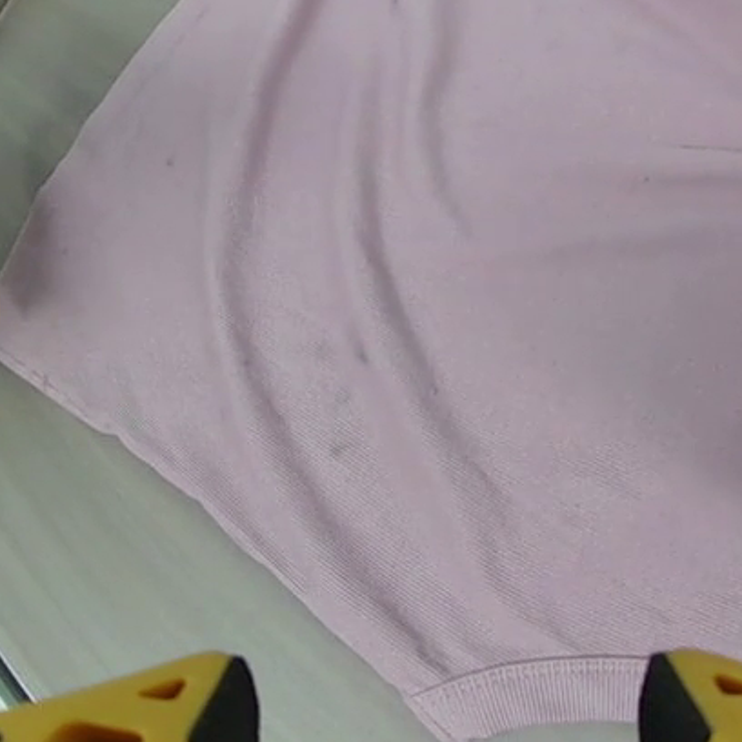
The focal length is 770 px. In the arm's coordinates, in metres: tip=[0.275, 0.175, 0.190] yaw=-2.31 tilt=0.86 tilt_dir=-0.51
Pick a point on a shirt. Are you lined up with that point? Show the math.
Shirt: pixel (591, 280)
Spot straight below the gripper: (598, 625)
Gap right in the image ≈ 0.003 m
Gap up in the image ≈ 0.129 m
Image right, in the arm's axes = (cos(yaw), sin(yaw)) = (cos(-2.31), sin(-2.31)) = (-0.674, -0.739)
Image up, in the arm's axes = (-sin(yaw), cos(yaw)) = (0.739, -0.674)
Move = gap right × image right + gap up × image up = 0.003 × (-0.674, -0.739) + 0.129 × (0.739, -0.674) = (0.093, -0.089) m
New position = tip + move = (0.275, 0.175) + (0.093, -0.089) = (0.368, 0.086) m
Length of the move = √(0.093² + (-0.089)²) = 0.129 m
Lined up (within 0.02 m)? 0.129 ≥ 0.02, so no
